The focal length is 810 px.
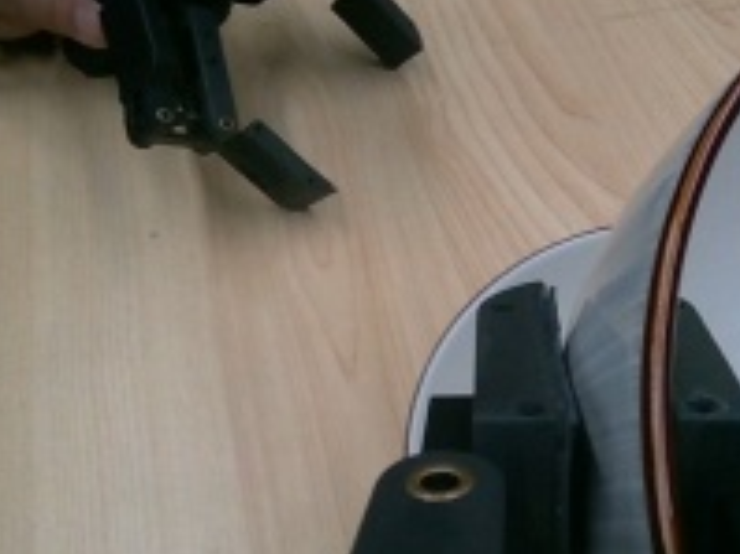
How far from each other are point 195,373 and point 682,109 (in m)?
0.240

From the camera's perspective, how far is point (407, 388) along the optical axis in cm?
28.3

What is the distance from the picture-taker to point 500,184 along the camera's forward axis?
336 mm

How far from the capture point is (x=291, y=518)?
0.849 feet

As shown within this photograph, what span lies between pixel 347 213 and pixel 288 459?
107mm

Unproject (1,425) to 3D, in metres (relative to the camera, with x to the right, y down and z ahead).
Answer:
(-0.118, 0.049, 0.288)

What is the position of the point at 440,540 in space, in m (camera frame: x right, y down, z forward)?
(0.006, 0.020, 0.061)

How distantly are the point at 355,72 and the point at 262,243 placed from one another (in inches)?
4.18

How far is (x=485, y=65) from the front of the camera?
0.382m

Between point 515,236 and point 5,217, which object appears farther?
point 5,217

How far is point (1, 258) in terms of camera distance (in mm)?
331

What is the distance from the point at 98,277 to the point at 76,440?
2.63 inches

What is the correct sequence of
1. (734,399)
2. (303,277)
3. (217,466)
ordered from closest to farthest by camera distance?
(734,399)
(217,466)
(303,277)

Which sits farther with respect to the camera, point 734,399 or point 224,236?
point 224,236

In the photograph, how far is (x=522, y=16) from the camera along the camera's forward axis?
403mm

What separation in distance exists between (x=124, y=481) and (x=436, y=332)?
4.46 inches

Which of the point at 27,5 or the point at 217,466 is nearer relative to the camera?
the point at 217,466

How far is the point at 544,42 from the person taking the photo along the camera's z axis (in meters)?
0.390

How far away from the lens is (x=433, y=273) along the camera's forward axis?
312 mm

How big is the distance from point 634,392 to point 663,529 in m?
0.013

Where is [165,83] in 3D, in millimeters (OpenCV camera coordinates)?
(-68, -66, 295)

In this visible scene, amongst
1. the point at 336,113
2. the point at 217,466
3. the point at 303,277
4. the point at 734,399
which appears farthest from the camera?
the point at 336,113

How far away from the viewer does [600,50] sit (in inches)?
15.13
